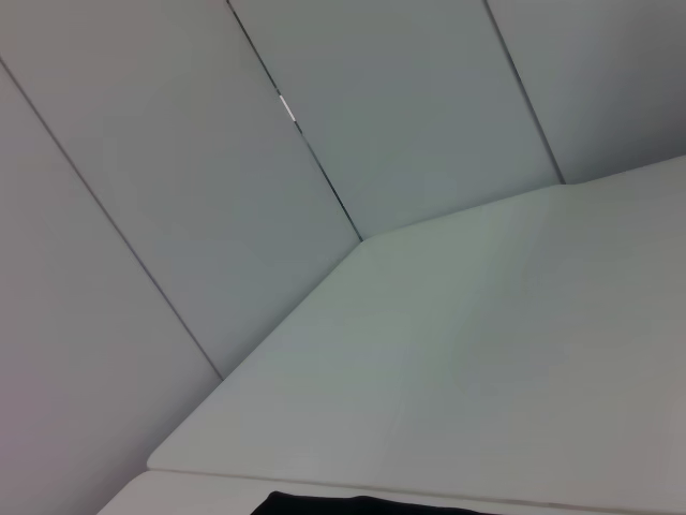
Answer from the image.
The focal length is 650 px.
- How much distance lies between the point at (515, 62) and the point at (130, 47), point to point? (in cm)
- roughly 53.4 cm
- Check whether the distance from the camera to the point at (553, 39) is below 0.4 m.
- no
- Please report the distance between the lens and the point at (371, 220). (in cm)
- roughly 116.6 cm
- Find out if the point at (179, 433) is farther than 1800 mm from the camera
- no
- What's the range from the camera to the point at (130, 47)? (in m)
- roughly 0.928 m
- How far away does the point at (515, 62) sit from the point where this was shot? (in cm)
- roughly 86.0 cm
